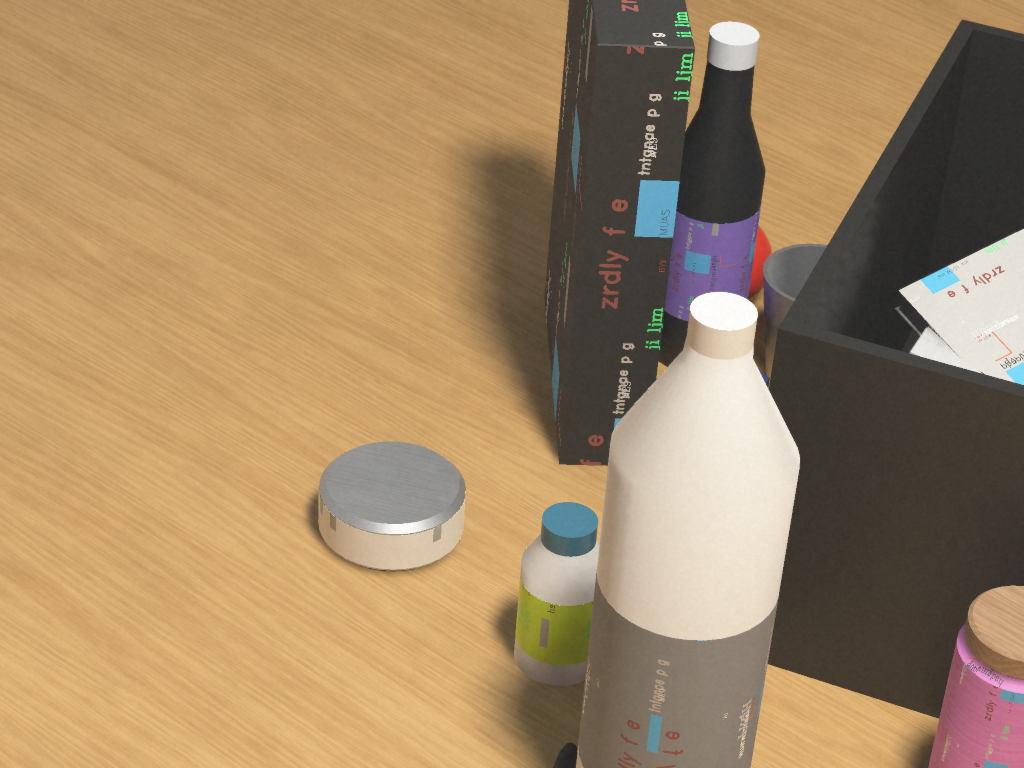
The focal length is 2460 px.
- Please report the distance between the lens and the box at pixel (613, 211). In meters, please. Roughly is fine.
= 1.4
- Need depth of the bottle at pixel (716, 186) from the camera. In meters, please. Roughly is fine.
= 1.5
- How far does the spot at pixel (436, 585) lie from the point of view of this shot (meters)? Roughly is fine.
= 1.4
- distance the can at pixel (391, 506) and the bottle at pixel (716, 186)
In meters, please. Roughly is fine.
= 0.3
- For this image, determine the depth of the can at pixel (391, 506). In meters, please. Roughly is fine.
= 1.4
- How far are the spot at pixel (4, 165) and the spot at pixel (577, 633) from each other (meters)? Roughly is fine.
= 0.6
